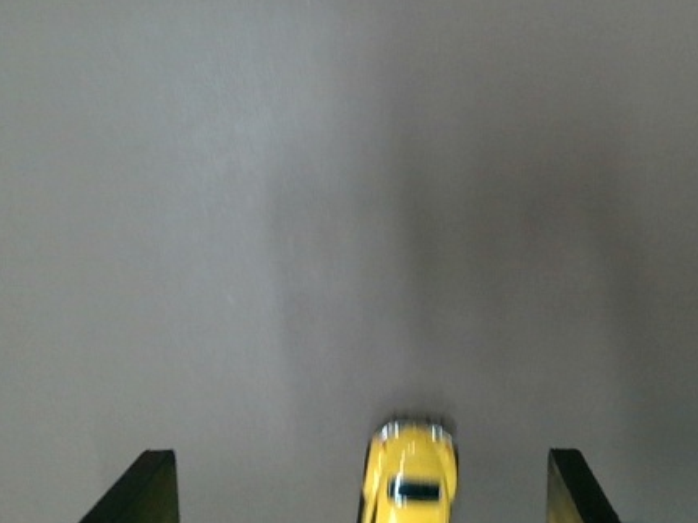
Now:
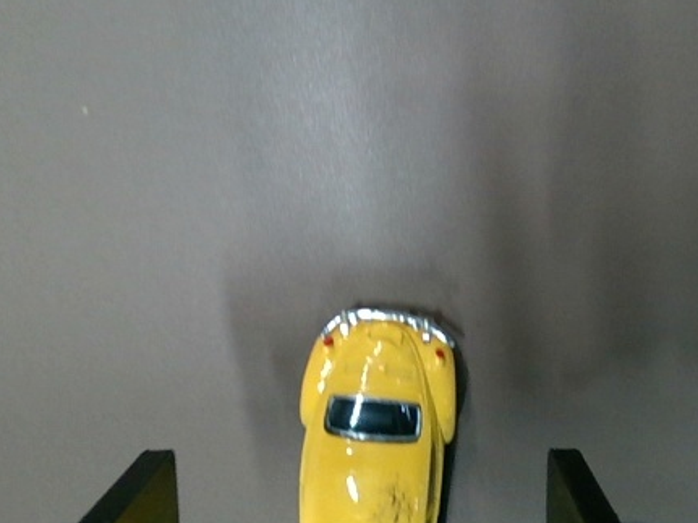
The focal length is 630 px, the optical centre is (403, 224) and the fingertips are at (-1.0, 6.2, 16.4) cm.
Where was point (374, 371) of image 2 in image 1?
[409, 458]
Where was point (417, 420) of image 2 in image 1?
[439, 490]
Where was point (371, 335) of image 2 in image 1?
[408, 436]
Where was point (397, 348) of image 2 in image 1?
[424, 444]
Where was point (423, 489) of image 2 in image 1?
out of view
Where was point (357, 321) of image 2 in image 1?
[398, 427]
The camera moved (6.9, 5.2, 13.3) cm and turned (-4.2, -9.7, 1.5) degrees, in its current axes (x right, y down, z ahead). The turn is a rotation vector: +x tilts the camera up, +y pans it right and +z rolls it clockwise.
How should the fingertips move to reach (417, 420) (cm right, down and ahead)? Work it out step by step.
In image 1: (439, 490)
Lens distortion: small
Without the rotation = (439, 490) rotated by (4.2, 9.7, -1.5) degrees = (552, 440)
Parallax in x = 552 - 417 = 135 px
Pixels from centre = 552 - 403 = 149 px
Depth = (focal length × move right - pixels from centre × move ahead) / parallax = (630 × 6.9 - 149 × 13.3) / 135 = (4347 - 1981.7) / 135 = 2365.3 / 135 = 17.5 cm
Right of the camera = (x - centre x) × depth / focal length = (417 - 403) × 17.5 / 630 = 0.4 cm
Down from the camera = (y - centre y) × depth / focal length = (420 - 224) × 17.5 / 630 = 5.4 cm
From the fingertips = (right, down, depth) - fingertips = (0.4, 5.4, 17.5) - (-1.0, 6.2, 16.4) = (1.4, -0.8, 1.1) cm
Is that point where the fingertips would close? maybe
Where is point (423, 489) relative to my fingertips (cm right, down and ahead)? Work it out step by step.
In image 1: out of view, so can't triangulate
Estimated depth ≈ 16.7 cm
Right of the camera = (x - centre x) × depth / focal length = (423 - 403) × 16.7 / 630 = 0.5 cm
Down from the camera = (y - centre y) × depth / focal length = (489 - 224) × 16.7 / 630 = 7.0 cm
From the fingertips = (right, down, depth) - fingertips = (0.5, 7.0, 16.7) - (-1.0, 6.2, 16.4) = (1.5, 0.8, 0.3) cm
Is that point where the fingertips would close? yes
